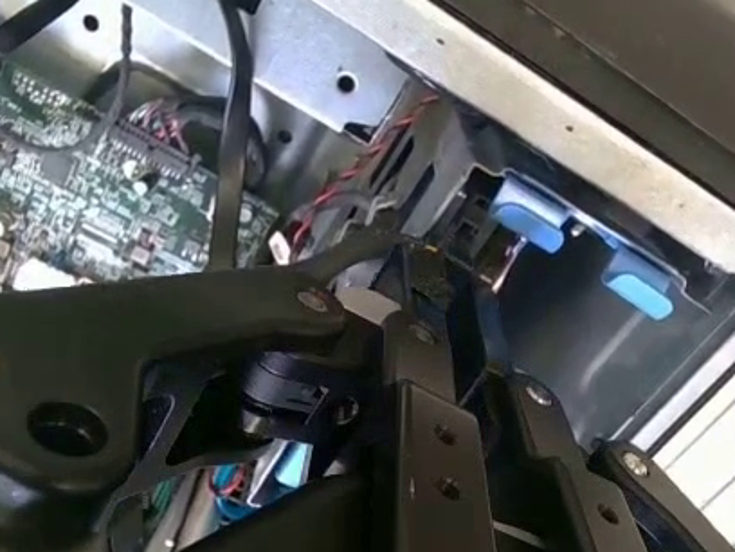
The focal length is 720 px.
- If I'm looking through this camera, how far away is the point at 65,273? Round it.
- about 31 cm
- What is the depth value of the point at 710,466? Round it.
- about 37 cm
- Does the point at 528,172 lie farther from the camera than the point at 35,294? Write 1 for yes and 0 for no.
- 1
- Is the distance from the camera to the point at 552,201 smaller than the distance from the camera to the point at 728,484? Write 1 for yes and 0 for no.
- 1
- How much distance separates the camera from the point at 26,13? Round it.
- about 24 cm
